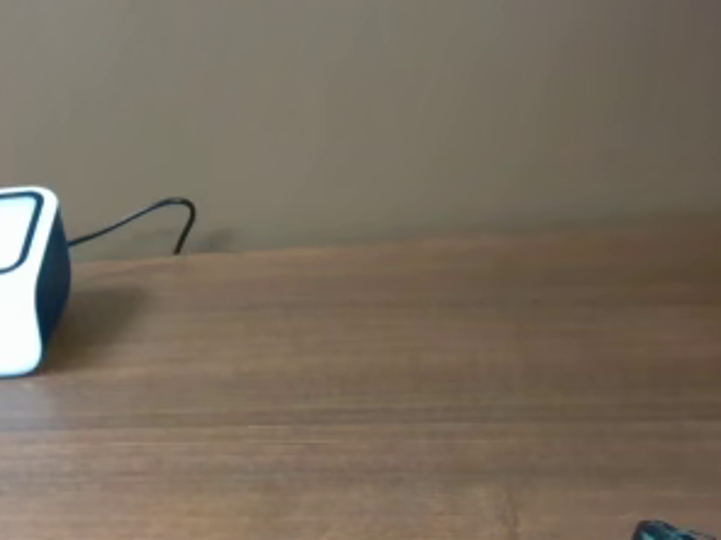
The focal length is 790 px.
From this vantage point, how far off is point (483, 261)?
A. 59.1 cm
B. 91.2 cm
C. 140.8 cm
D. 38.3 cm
A
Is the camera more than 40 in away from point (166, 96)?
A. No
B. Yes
A
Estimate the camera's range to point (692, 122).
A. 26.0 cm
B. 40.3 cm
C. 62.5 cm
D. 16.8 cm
C
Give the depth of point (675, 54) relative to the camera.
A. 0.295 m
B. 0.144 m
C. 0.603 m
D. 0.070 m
C
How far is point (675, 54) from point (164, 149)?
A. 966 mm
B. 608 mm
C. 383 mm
C
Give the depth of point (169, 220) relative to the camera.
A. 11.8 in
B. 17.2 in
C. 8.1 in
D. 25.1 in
D
